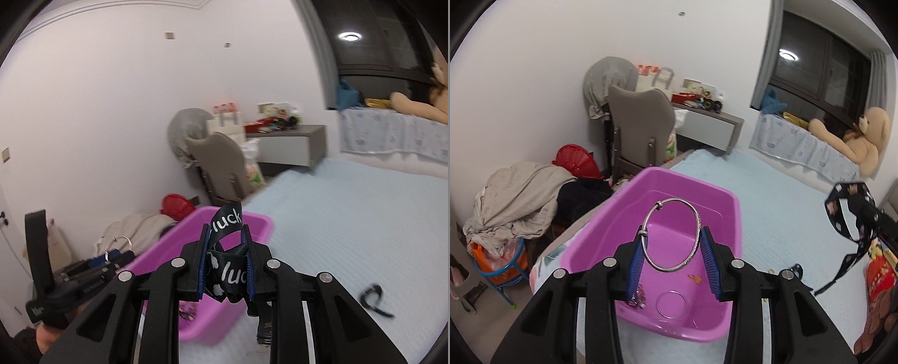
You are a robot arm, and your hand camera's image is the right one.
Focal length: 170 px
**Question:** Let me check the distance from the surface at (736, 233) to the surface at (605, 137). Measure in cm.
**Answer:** 113.6 centimeters

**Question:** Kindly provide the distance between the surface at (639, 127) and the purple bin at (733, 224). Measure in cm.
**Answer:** 73.4 centimeters

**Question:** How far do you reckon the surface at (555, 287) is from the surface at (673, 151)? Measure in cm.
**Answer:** 101.8 centimeters

